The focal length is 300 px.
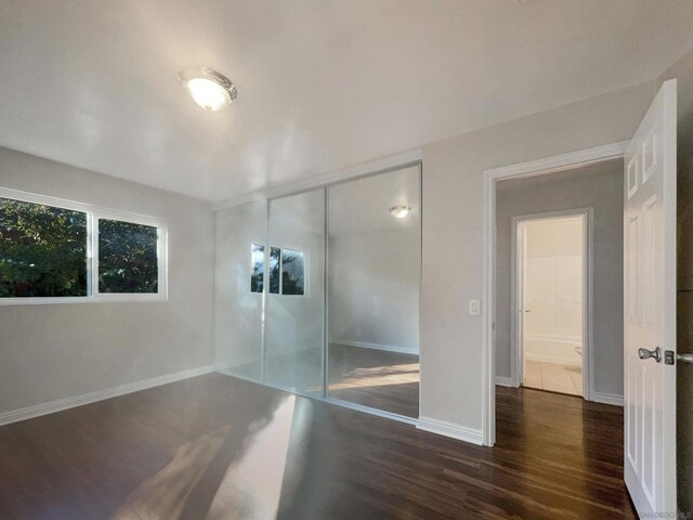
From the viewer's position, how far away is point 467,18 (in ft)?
4.83

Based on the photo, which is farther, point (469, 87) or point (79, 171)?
point (79, 171)

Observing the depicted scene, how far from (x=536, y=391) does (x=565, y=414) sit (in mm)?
686

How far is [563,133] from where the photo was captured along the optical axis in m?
2.18

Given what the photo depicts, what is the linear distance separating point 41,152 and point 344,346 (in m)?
3.67

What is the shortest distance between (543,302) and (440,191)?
15.4 ft

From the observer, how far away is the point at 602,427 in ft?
8.96

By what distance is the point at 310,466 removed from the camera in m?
2.14

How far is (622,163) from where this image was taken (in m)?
3.07

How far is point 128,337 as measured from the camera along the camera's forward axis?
368 cm

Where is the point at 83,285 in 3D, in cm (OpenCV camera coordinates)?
(-296, 29, 338)

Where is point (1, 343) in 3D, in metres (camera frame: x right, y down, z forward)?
(-3.22, 0.78, 2.80)

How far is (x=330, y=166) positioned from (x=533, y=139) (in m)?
1.90

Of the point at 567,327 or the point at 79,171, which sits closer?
the point at 79,171

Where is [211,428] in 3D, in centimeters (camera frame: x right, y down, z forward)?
(-123, 154, 275)

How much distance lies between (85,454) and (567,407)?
4.43 metres

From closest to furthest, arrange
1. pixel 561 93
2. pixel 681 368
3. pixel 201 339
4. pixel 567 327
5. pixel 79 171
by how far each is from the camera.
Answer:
pixel 681 368, pixel 561 93, pixel 79 171, pixel 201 339, pixel 567 327

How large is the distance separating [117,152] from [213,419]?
279cm

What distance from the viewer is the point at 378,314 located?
3.46 meters

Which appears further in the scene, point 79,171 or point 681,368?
point 79,171

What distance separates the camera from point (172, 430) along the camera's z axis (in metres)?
2.71

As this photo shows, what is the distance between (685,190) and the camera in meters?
1.59

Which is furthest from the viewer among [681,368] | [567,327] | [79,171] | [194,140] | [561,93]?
[567,327]
